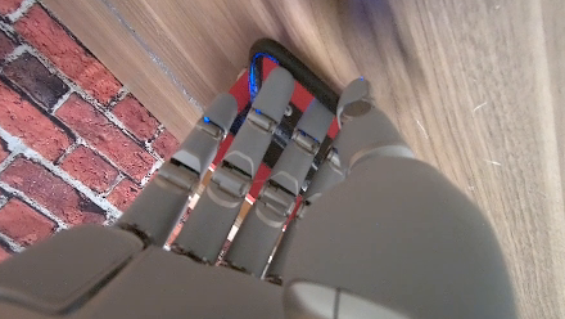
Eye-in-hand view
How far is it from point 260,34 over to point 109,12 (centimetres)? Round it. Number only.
25
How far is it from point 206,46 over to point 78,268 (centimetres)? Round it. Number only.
25
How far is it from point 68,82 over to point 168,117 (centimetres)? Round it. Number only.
19
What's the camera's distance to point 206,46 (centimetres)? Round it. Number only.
28
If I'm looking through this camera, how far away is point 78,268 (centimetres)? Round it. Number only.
6
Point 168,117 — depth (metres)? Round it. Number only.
0.55
